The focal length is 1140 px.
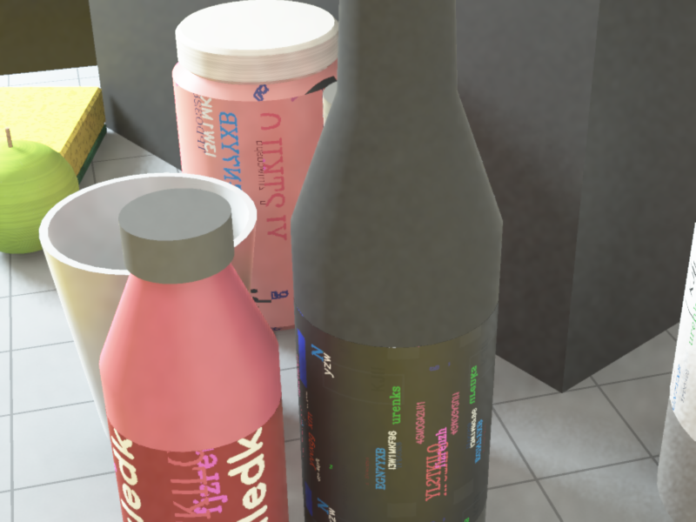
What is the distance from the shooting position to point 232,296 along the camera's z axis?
309mm

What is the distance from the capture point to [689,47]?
0.442 meters

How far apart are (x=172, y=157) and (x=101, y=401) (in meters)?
0.263

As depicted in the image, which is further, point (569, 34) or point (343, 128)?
point (569, 34)

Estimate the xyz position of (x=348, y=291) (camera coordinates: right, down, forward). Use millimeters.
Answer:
(0, 8, 302)

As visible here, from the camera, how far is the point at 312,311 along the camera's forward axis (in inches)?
12.42

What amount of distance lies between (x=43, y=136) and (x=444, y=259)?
0.404 metres

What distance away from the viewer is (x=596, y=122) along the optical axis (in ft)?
1.378

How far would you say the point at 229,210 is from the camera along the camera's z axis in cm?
30.4

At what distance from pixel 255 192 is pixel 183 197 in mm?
169

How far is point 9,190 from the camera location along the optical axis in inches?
21.81

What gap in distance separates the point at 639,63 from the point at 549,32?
3.7cm

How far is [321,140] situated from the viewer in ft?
1.005

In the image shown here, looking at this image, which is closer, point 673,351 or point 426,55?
point 426,55

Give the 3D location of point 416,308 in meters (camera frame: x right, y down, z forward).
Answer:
(0.018, 0.013, 0.302)

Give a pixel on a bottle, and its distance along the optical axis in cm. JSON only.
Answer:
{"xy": [191, 371], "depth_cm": 30.3}

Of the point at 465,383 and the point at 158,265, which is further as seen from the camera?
the point at 465,383

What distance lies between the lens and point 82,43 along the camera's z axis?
0.931 metres
